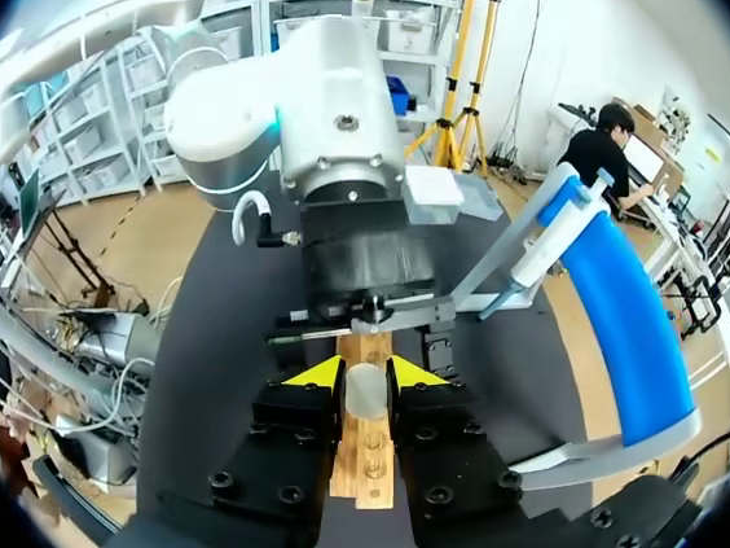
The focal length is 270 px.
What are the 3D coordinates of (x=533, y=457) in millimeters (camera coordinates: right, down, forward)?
(234, 262, 262)

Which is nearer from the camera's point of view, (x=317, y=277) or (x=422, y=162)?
(x=317, y=277)

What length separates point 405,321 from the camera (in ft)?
0.585

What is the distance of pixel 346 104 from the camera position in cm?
16.3

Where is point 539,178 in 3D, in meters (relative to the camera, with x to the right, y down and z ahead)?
(1.726, -0.926, 2.184)

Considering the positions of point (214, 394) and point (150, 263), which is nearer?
point (214, 394)

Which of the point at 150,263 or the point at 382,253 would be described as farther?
the point at 150,263

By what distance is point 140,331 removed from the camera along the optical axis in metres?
0.837

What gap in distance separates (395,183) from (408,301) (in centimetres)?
8.8

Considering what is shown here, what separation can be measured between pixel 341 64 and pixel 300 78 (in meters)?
0.034

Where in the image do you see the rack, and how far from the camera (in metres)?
[365,455], 0.222 metres

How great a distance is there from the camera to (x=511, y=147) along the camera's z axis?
7.122 feet

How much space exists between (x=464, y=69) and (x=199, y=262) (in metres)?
2.238

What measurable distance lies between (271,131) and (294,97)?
46mm

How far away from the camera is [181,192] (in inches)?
72.72

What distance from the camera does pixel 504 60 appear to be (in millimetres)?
1514

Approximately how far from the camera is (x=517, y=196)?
1.988 meters

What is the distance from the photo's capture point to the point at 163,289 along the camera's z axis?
1289 millimetres

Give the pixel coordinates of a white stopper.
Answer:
(365, 391)
